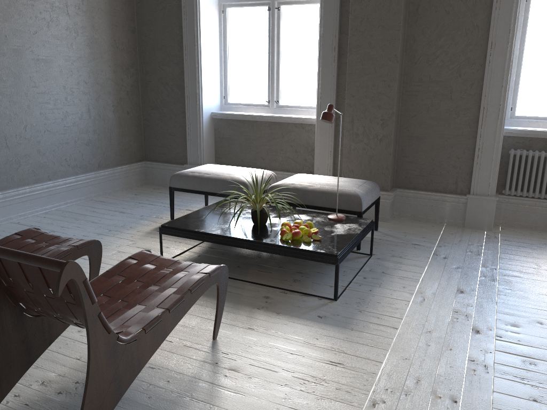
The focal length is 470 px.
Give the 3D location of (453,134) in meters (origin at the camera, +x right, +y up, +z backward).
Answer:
(1.44, 0.63, -4.26)

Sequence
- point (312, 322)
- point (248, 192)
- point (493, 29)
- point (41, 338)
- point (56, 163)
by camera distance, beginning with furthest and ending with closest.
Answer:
point (56, 163) → point (493, 29) → point (248, 192) → point (312, 322) → point (41, 338)

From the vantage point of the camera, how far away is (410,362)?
7.35ft

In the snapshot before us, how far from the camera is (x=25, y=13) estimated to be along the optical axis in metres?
4.14

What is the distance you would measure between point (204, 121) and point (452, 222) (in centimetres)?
286

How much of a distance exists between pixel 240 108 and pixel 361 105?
1.70 m

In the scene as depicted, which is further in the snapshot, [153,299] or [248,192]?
[248,192]

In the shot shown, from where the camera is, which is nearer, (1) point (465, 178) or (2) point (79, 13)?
(1) point (465, 178)

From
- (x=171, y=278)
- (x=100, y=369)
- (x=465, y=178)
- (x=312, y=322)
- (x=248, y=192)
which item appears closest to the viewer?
(x=100, y=369)

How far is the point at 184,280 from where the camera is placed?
2.24m

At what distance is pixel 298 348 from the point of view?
2.34m

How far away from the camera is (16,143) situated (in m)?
4.20

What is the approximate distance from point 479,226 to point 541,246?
0.55m

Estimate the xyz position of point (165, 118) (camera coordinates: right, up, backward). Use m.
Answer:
(-1.49, 1.01, -5.49)

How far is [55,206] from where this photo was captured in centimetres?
464

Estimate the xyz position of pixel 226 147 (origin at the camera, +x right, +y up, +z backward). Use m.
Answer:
(-0.78, 0.67, -5.50)

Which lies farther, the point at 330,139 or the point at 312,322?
the point at 330,139

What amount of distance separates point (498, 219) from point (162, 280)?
11.1ft

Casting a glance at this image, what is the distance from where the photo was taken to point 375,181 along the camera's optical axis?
4449 millimetres

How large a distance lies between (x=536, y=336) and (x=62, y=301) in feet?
7.51

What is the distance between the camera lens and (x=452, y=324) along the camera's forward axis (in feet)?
8.53

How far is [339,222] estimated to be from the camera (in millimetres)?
3412

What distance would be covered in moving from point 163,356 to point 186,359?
0.38 feet
